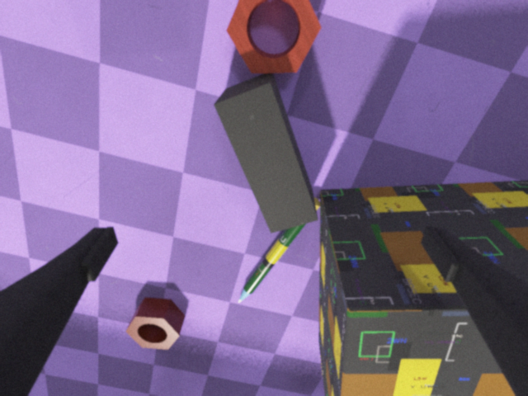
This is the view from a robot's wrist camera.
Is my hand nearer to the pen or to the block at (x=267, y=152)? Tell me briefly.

The block is the nearer one.

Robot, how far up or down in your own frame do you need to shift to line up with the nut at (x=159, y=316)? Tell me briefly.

Jog 11.9 centimeters down.

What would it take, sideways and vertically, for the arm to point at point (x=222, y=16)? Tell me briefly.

Correction is 2.0 centimeters left and 5.3 centimeters up.

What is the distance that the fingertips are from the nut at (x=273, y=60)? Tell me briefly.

About 7.5 centimeters.

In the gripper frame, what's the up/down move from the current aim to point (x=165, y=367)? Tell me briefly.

Just 20.0 centimeters down.

